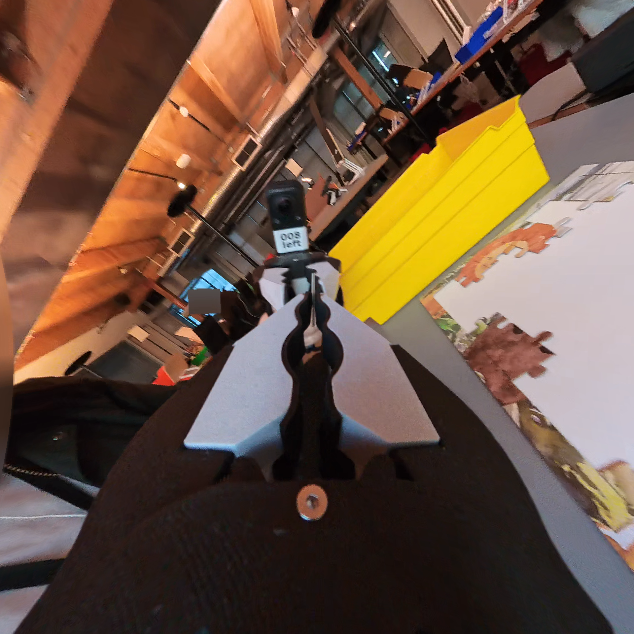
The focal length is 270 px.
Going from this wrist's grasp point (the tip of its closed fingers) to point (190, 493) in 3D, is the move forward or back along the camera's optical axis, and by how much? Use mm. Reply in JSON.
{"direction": "back", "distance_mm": 98}

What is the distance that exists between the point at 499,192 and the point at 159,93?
151.84 inches

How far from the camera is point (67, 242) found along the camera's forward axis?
10.887 feet

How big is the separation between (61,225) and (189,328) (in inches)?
72.32

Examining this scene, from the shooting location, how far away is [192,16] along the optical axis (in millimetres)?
2433

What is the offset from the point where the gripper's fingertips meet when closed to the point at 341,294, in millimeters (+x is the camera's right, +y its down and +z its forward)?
(30, -12, 151)

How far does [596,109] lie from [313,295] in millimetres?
471

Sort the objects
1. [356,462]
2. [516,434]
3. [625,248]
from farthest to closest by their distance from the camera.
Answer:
[625,248]
[516,434]
[356,462]

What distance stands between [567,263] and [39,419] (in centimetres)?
55.5

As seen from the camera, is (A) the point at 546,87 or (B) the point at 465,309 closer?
(B) the point at 465,309

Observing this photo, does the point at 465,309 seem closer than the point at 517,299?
No

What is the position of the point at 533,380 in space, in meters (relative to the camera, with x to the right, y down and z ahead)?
(0.146, 0.043, 0.180)

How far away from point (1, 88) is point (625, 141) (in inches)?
147.75

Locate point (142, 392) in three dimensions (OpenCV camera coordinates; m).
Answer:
(-0.265, 0.115, 0.405)

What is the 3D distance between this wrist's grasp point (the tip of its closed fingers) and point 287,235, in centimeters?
19.0

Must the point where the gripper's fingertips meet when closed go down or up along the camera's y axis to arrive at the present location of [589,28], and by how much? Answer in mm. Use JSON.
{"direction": "up", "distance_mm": 1852}

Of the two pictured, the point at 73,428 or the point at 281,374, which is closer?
the point at 281,374

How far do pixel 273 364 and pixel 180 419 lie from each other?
0.098 ft

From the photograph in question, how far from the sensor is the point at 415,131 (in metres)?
3.822

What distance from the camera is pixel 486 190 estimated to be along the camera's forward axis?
0.312m

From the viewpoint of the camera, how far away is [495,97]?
3504 millimetres

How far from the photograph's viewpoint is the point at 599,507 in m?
0.122

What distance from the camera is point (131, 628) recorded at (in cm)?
3.7

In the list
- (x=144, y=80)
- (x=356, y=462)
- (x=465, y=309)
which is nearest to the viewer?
(x=356, y=462)

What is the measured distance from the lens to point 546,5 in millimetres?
1458

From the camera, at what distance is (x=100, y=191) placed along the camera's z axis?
321.4 cm

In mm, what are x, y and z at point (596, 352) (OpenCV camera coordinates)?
(171, 22, 163)
